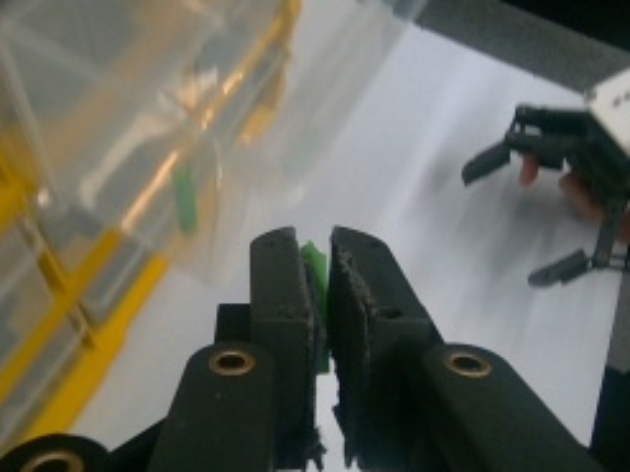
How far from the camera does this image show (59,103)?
0.427 feet

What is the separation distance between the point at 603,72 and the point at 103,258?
5.032 feet

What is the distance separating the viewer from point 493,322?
45.0 centimetres

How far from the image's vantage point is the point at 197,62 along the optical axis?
272mm

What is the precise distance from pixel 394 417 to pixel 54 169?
0.129 m

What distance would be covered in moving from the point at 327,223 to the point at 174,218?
1.031ft

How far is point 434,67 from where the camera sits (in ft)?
1.868

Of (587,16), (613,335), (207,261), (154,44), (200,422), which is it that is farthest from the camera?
(587,16)

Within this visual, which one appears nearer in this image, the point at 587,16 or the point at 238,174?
the point at 238,174

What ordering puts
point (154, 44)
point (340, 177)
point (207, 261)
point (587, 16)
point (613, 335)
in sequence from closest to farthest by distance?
point (207, 261), point (154, 44), point (340, 177), point (613, 335), point (587, 16)

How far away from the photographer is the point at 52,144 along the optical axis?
149mm

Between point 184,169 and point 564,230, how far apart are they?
0.450 metres

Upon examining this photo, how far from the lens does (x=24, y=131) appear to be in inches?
5.88

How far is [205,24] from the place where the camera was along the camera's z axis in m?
0.254

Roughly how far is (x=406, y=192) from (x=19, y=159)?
1.210 feet

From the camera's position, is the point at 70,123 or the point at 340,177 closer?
the point at 70,123

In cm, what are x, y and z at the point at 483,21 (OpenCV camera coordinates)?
(43.6, -56.1, 149.4)

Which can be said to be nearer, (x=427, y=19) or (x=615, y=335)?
(x=615, y=335)

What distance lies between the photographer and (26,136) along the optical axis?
5.97 inches

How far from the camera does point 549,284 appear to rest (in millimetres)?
406

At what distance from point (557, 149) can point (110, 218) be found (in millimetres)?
358

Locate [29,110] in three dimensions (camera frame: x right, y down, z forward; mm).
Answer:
(-75, -33, 140)

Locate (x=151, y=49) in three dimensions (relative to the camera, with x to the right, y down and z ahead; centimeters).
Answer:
(-6.4, -7.3, 21.2)
